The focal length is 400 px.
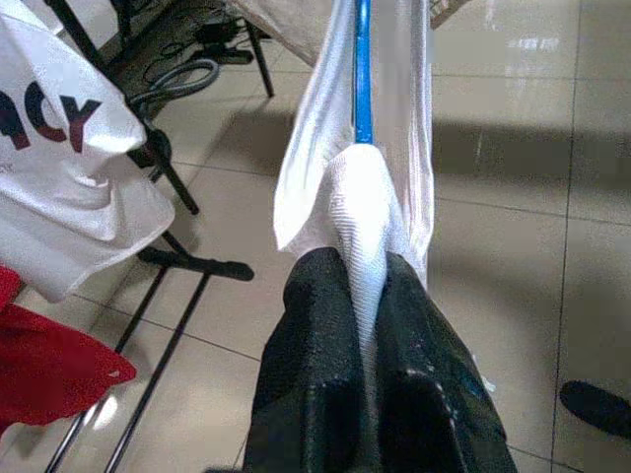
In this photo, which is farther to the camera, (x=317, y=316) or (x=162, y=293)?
(x=162, y=293)

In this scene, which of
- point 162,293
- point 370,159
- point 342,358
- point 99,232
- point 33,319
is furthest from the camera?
point 162,293

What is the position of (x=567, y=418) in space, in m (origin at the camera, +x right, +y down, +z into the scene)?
(0.470, 0.341, 0.755)

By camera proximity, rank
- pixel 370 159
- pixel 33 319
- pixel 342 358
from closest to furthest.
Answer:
pixel 342 358 < pixel 370 159 < pixel 33 319

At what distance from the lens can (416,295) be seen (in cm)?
6.7

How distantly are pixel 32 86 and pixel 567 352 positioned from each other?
1070 millimetres

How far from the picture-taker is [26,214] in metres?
0.708

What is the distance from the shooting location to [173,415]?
2.924 feet

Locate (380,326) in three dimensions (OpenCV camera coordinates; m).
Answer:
(0.010, 0.014, 0.065)

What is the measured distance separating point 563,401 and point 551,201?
0.493 meters

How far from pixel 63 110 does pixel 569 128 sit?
1.220m

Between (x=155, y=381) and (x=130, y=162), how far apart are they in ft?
1.700

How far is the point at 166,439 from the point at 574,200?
3.663 ft

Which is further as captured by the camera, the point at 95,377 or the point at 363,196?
the point at 95,377

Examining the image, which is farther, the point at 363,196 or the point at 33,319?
the point at 33,319

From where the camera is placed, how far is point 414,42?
15.7 cm

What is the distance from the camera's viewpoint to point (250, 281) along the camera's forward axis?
41.11 inches

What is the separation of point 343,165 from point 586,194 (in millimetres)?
1141

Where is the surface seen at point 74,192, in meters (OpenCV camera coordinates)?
(-0.450, -0.084, 0.731)

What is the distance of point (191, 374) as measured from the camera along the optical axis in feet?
3.080

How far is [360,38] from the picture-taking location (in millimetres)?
138

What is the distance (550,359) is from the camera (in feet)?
2.680

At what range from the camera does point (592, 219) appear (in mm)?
965
